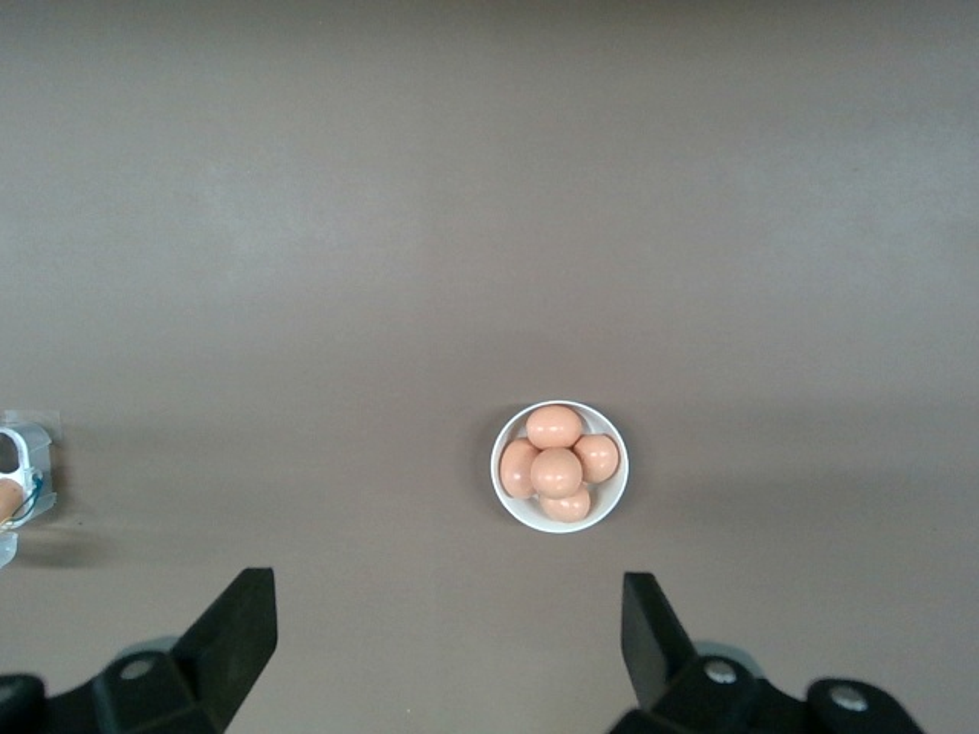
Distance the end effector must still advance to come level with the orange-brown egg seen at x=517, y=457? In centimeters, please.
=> The fingertips would come level with the orange-brown egg seen at x=517, y=457 after a forward move of 36 cm.
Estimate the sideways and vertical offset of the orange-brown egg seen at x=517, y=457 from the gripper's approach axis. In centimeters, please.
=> The sideways and vertical offset from the gripper's axis to the orange-brown egg seen at x=517, y=457 is 4 cm right and 6 cm down.
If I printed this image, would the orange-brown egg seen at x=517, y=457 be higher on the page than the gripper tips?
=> Yes.
